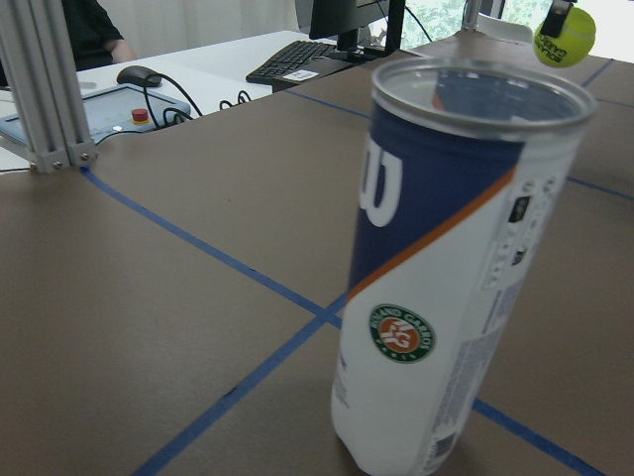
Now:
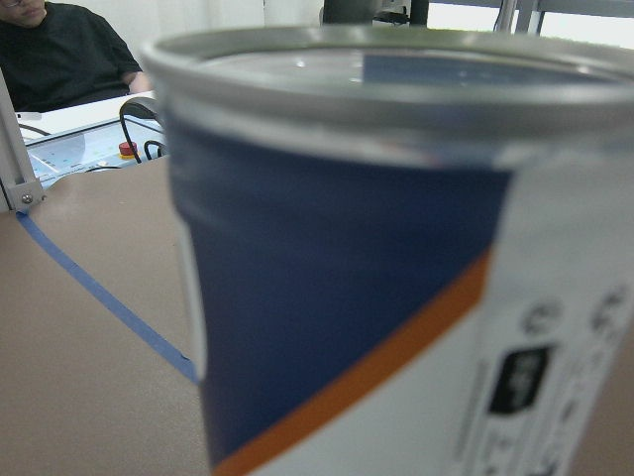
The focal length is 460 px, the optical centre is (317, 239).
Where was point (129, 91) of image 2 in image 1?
[112, 59]
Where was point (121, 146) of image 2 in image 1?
[134, 112]
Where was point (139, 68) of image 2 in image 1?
[120, 36]
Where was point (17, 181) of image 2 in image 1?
[77, 141]
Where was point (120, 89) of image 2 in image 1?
[103, 57]
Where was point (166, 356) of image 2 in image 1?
[238, 268]
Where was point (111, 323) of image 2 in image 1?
[188, 248]
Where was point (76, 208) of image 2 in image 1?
[127, 164]
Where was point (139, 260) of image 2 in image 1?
[194, 204]
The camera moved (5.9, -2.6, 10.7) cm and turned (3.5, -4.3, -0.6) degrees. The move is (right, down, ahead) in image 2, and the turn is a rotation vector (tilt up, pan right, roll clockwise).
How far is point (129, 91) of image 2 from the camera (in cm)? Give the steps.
Match in image 1: (112, 59)
Lens distortion: small
With the camera's turn undone = (112, 59) rotated by (-3.5, 4.3, 0.6) degrees = (158, 94)
Parallax in x = 158 - 129 = 29 px
Pixels from centre = 158 - 317 = -159 px
Depth = (focal length × move right - pixels from centre × move ahead) / parallax = (460 × 5.9 - (-159) × 10.7) / 29 = (2714 - (-1701.3)) / 29 = 4415.3 / 29 = 152.3 cm
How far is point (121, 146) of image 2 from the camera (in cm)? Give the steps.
Match in image 1: (134, 112)
Lens distortion: small
With the camera's turn undone = (134, 112) rotated by (-3.5, 4.3, 0.6) degrees = (176, 143)
Parallax in x = 176 - 121 = 55 px
Pixels from centre = 176 - 317 = -141 px
Depth = (focal length × move right - pixels from centre × move ahead) / parallax = (460 × 5.9 - (-141) × 10.7) / 55 = (2714 - (-1508.7)) / 55 = 4222.7 / 55 = 76.8 cm
